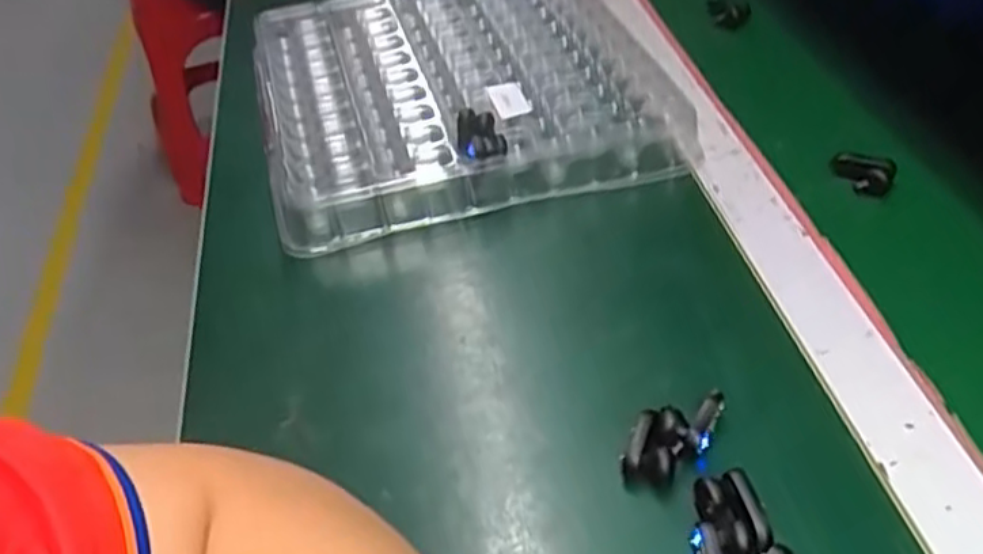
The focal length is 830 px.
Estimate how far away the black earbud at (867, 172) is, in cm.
49.1
